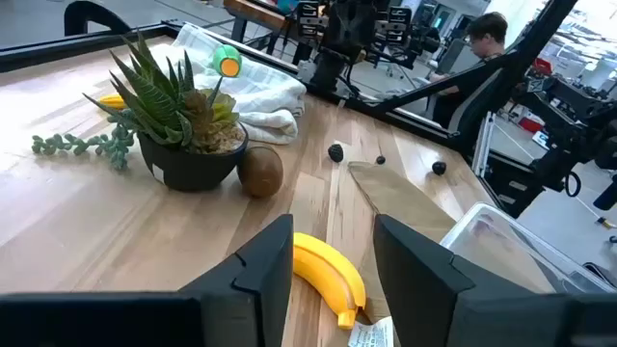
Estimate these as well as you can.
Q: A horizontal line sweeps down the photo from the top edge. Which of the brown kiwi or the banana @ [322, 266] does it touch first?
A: the brown kiwi
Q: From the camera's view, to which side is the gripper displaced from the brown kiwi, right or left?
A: right
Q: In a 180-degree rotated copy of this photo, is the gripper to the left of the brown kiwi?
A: yes
